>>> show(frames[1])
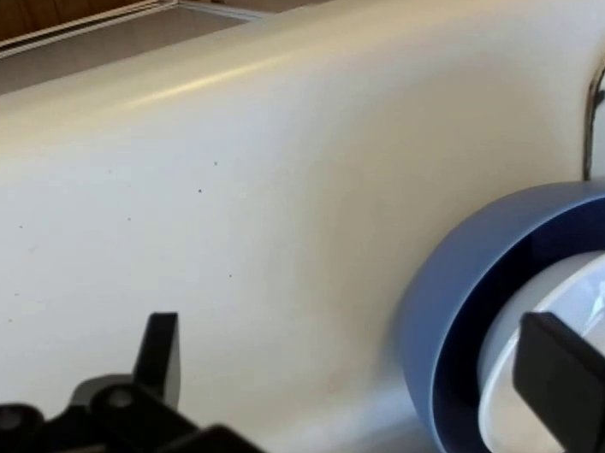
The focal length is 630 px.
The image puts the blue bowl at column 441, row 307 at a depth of 0.318 m.
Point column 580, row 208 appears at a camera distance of 0.315 m.
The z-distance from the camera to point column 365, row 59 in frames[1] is 0.299 m.
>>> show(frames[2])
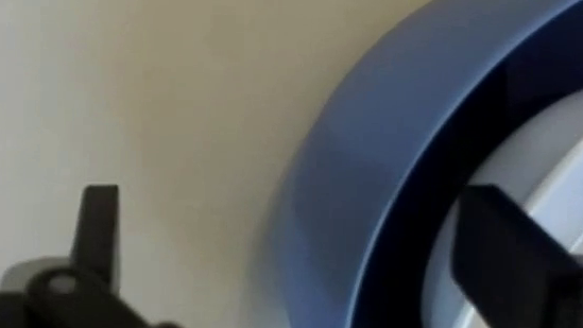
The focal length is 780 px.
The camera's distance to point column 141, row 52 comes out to 0.207 m.
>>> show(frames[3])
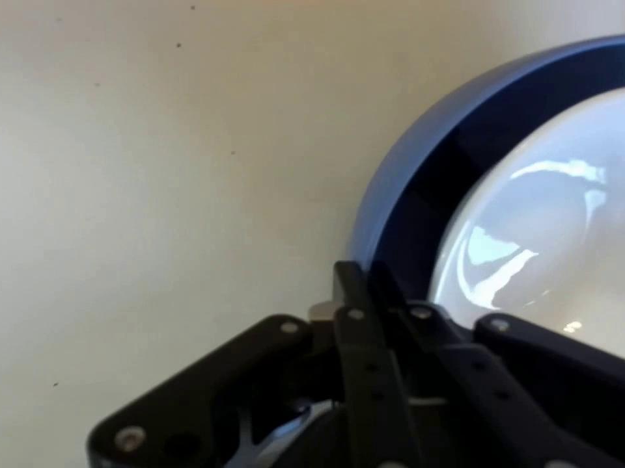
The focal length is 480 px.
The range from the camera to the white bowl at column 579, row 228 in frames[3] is 0.214 m.
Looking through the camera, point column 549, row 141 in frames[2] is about 0.220 m away.
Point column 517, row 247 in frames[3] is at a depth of 0.212 m.
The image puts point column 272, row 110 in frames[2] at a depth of 0.240 m.
